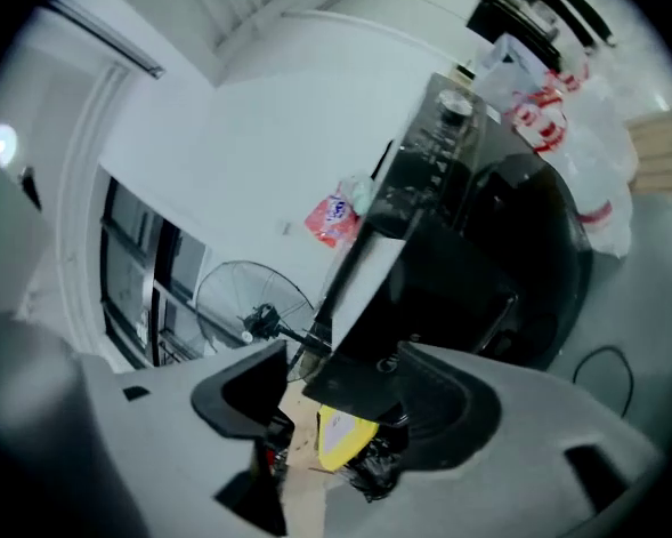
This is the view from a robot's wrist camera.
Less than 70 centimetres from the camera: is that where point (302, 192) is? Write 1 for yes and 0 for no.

0

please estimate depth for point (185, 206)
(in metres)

1.146 metres.

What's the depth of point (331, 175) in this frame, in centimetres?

101.1 centimetres.

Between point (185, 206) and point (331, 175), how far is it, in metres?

1.278 metres.

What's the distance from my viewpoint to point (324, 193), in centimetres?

103.7 centimetres.

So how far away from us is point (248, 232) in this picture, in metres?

1.132 metres.

